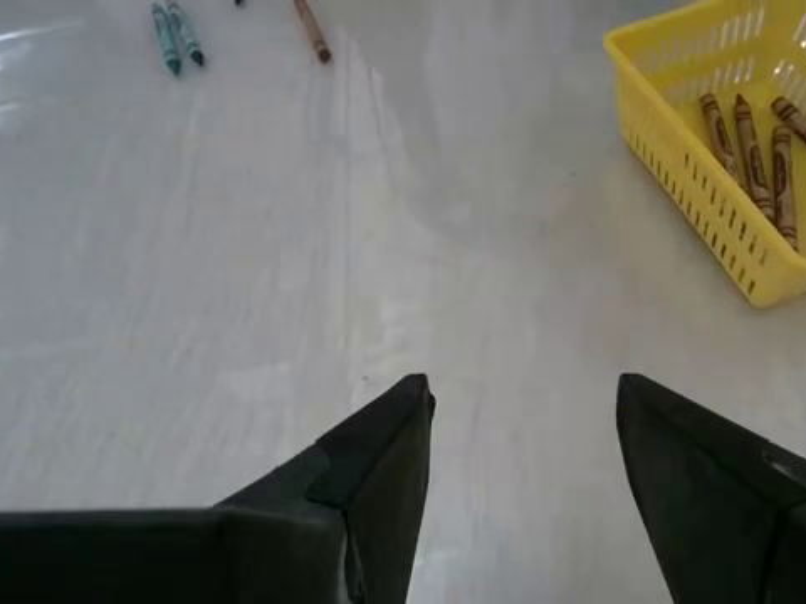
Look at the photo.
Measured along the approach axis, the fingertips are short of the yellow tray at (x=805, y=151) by 19.6 centimetres.
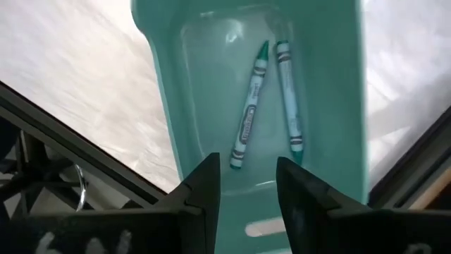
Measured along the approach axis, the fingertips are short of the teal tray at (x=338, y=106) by 3.4 centimetres.
